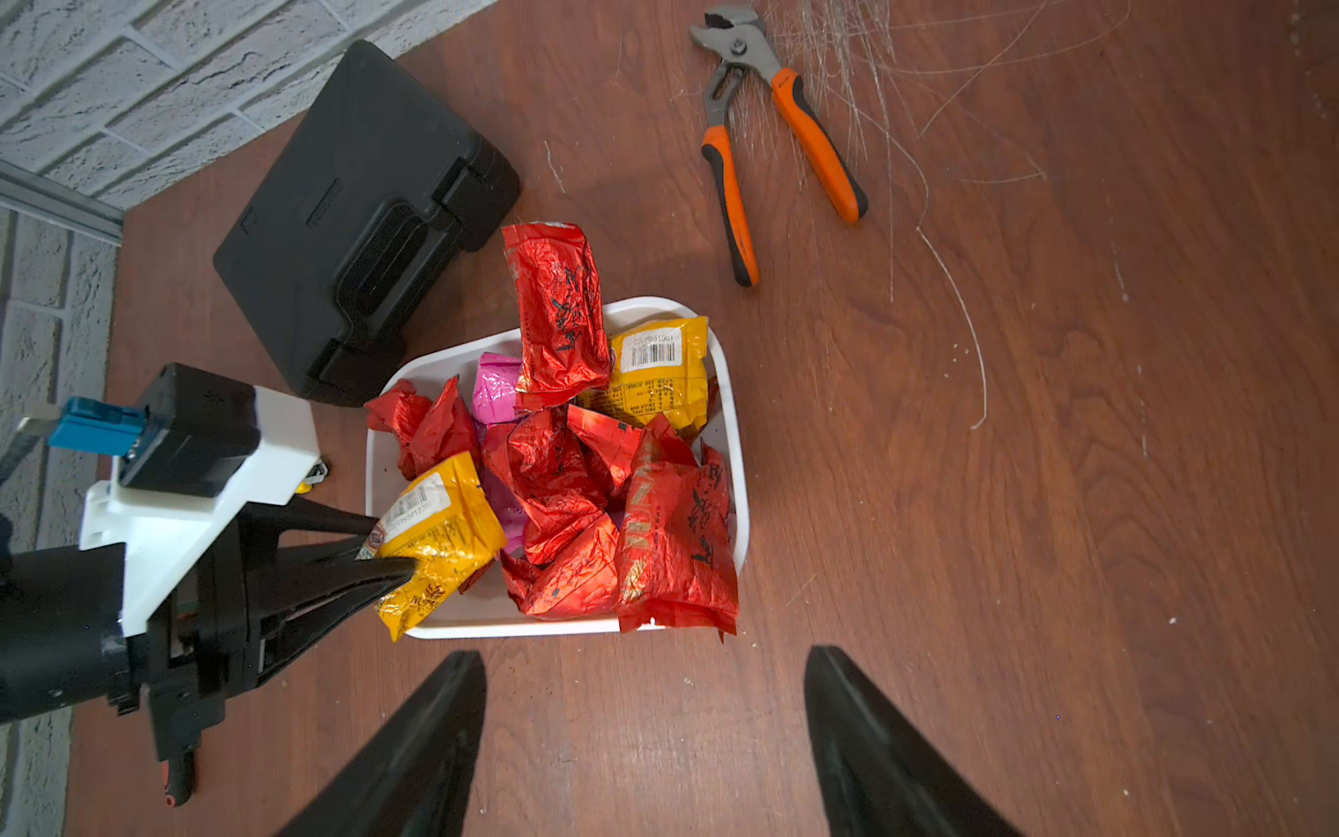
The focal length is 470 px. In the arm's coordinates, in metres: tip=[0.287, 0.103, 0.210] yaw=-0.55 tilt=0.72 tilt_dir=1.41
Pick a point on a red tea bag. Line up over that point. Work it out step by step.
Red tea bag: pixel (565, 344)
Going straight down, the gripper lands at: (736, 589)
Gap right in the image: about -0.093 m
Gap up in the image: about 0.115 m
Image right, in the arm's axes = (cos(yaw), sin(yaw)) = (cos(-0.55), sin(-0.55)) = (0.853, -0.523)
Image up, in the arm's axes = (-sin(yaw), cos(yaw)) = (0.523, 0.853)
Move = gap right * image right + gap up * image up = -0.093 * (0.853, -0.523) + 0.115 * (0.523, 0.853) = (-0.019, 0.147) m
Target = tip + move = (0.287, 0.103) + (-0.019, 0.147) = (0.268, 0.250) m
Distance to move = sqrt((-0.019)^2 + 0.147^2) = 0.148 m
Lined up already (within 0.02 m)? 0.148 >= 0.02, so no
